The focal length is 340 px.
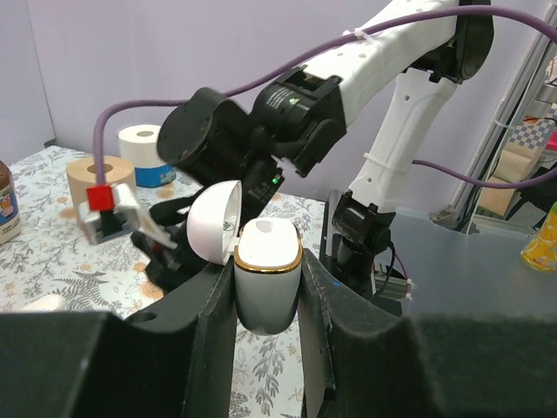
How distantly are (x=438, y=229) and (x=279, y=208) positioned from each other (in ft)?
1.196

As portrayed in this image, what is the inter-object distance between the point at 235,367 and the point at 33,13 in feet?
2.849

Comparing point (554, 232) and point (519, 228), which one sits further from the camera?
point (519, 228)

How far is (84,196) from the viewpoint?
1.802ft

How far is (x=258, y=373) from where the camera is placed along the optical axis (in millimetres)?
417

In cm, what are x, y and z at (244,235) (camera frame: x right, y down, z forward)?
(-0.9, 0.8, 11.9)

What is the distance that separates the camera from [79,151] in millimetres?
858

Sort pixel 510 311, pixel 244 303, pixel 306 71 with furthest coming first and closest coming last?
pixel 510 311
pixel 306 71
pixel 244 303

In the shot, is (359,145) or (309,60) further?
(359,145)

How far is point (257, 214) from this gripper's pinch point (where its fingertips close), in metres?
0.169

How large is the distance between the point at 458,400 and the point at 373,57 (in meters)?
0.348

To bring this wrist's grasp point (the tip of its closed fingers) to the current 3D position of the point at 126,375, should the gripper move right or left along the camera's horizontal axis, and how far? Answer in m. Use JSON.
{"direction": "left", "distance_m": 0.016}

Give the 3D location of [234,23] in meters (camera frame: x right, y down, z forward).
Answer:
(-0.076, -0.384, 0.692)

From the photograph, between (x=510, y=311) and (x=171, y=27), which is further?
(x=171, y=27)

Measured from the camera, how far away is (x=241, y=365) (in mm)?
422

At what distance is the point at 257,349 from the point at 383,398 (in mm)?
428

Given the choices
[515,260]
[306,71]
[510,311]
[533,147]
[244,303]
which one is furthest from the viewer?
[533,147]

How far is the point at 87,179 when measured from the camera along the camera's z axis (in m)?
0.541

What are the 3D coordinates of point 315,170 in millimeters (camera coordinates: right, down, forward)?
(107, -102, 833)

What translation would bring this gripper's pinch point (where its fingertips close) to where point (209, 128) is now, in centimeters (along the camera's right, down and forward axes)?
(-4.4, -7.8, 9.7)

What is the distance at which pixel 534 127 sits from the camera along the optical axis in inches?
33.87

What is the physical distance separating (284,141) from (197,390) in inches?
10.33

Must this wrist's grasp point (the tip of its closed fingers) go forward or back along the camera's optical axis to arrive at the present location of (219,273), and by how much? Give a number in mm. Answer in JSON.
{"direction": "back", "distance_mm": 41}

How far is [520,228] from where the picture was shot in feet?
2.683

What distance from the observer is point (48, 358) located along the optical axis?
0.032m

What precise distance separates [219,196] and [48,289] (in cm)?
49.2

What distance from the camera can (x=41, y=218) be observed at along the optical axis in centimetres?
61.4
